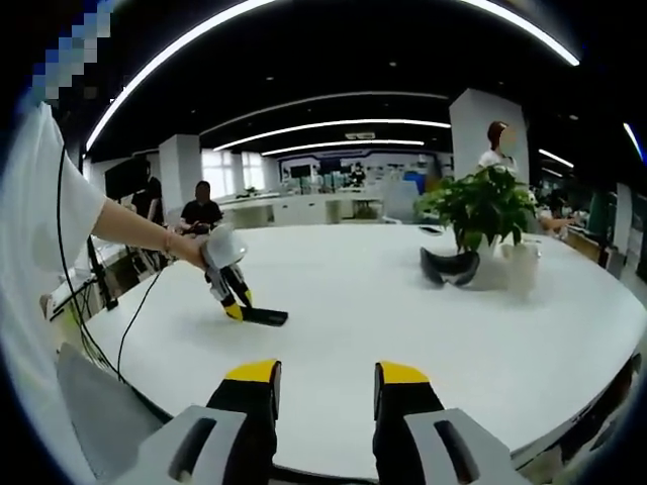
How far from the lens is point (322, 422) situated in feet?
0.694

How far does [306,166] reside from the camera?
443.1cm

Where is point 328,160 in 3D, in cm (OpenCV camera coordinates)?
(6.4, -212.6, 431.3)

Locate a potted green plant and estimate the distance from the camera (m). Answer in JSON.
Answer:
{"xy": [480, 207], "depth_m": 0.417}

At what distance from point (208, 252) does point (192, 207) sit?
2034mm

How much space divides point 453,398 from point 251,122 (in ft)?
15.078

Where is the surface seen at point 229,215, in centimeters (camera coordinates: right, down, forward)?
(-148.6, -65.3, 305.6)

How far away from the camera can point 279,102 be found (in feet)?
9.242

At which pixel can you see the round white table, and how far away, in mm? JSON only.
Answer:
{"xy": [404, 323], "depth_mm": 384}

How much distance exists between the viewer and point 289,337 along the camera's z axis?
375 millimetres

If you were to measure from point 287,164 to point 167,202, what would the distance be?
272.2 cm

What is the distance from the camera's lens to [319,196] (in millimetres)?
2665

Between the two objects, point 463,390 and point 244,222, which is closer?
point 463,390

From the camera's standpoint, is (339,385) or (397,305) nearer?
(339,385)

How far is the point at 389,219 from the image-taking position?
170.0cm

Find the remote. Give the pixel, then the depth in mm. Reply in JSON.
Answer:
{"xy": [263, 317], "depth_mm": 422}

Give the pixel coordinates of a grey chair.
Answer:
(101, 404)

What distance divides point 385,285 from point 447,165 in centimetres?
448.4

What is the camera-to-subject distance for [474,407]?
0.181 meters

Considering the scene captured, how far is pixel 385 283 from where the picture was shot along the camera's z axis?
541mm
